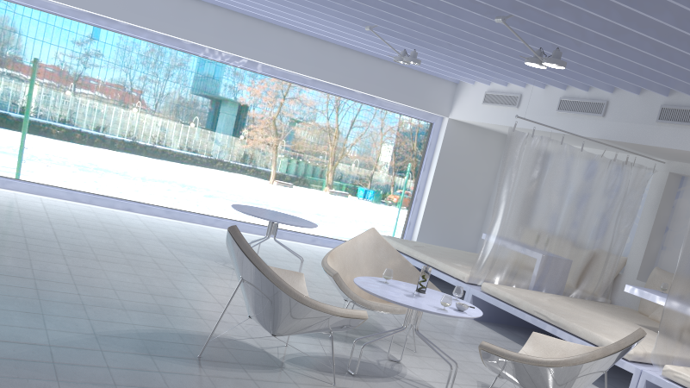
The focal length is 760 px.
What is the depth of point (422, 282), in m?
4.719
